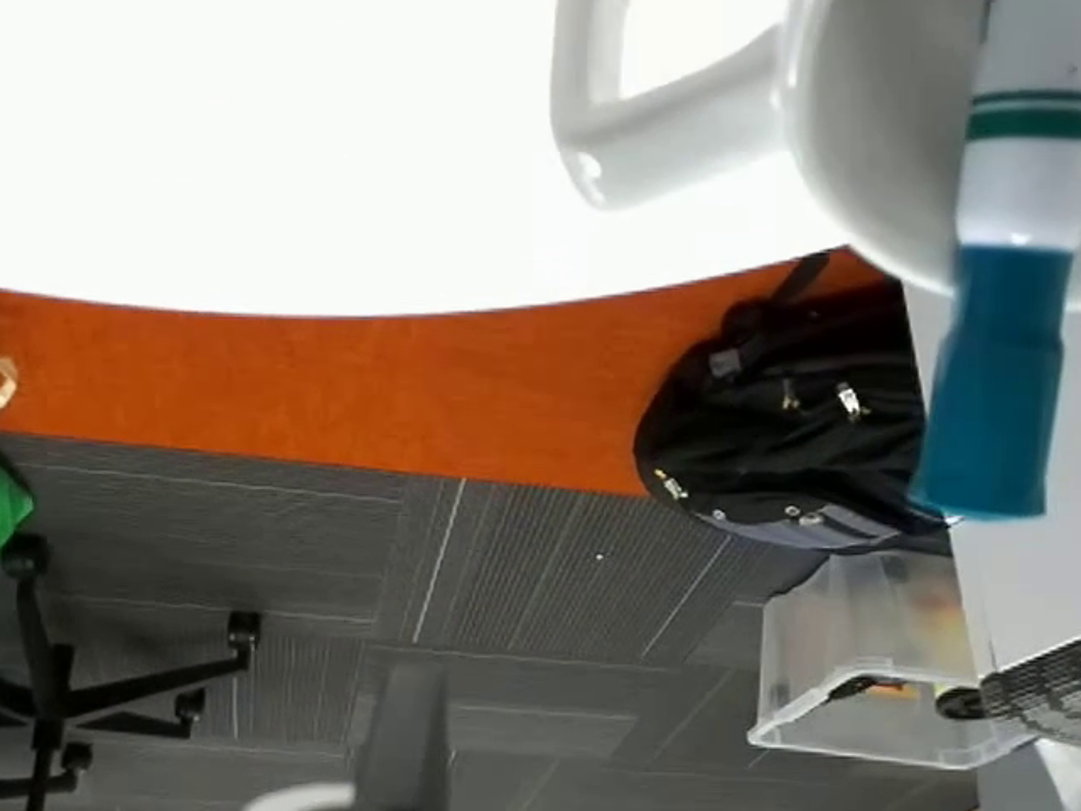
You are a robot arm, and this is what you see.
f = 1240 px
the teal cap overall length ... 3.4 centimeters
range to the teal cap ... 15.5 centimeters
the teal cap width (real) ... 1.5 centimeters
